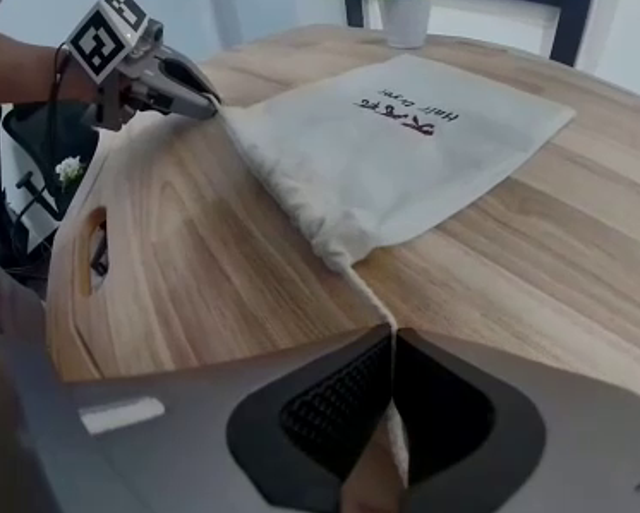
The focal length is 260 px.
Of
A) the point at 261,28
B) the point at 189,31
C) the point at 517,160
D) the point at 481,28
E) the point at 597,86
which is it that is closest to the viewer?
the point at 517,160

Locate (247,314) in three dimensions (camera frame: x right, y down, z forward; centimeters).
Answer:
(-3.9, 3.1, 14.6)

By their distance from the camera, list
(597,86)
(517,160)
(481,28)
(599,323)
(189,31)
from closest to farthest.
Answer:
(599,323)
(517,160)
(597,86)
(481,28)
(189,31)

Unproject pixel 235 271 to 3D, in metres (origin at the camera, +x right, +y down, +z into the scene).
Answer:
(-0.051, 0.010, 0.165)

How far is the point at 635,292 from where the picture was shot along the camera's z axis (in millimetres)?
77

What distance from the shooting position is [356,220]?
0.153 m

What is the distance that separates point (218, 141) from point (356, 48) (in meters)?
0.349

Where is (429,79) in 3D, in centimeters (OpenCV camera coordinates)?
(12.4, -21.8, 25.3)

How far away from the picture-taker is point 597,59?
1.026ft

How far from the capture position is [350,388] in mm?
85

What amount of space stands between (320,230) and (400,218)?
49mm

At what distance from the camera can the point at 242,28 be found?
119.4 cm

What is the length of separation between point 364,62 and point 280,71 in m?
0.147

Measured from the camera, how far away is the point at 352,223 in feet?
0.499

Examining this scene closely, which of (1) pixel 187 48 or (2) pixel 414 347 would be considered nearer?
(2) pixel 414 347

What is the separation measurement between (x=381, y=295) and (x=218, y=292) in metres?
0.094

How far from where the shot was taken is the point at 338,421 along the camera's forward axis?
81 millimetres

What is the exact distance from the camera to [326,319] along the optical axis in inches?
5.21

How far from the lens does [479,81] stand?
238 millimetres

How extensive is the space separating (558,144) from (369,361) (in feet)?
0.767

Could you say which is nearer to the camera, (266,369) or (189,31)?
(266,369)

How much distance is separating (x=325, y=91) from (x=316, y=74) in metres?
0.103
